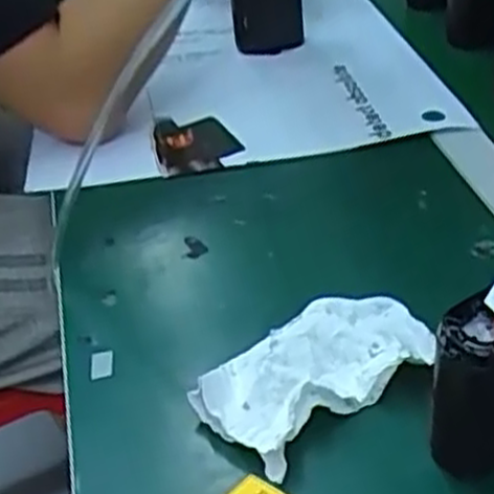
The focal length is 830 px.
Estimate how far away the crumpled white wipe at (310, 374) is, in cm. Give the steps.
Edges: (226, 441), (401, 303)
Actual size ≈ 12.1 cm
Size in pixels = √((401 - 226)² + (441 - 303)²) = 223 px
Depth = focal length · actual size / size in pixels = 830 · 12.1 / 223 = 45.0 cm
